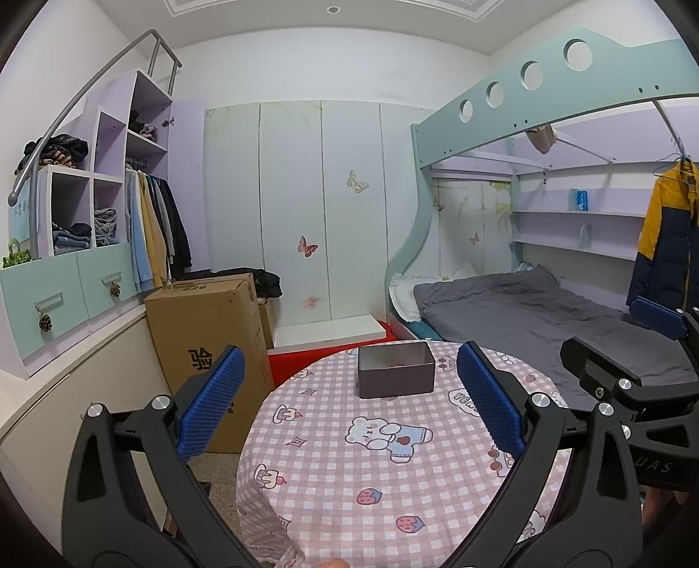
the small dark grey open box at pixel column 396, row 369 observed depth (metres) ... 0.44
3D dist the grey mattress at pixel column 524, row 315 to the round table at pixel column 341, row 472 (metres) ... 1.21
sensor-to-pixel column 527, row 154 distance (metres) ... 1.62
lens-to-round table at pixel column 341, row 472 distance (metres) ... 0.29
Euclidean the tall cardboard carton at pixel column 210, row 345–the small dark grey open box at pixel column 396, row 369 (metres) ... 0.78
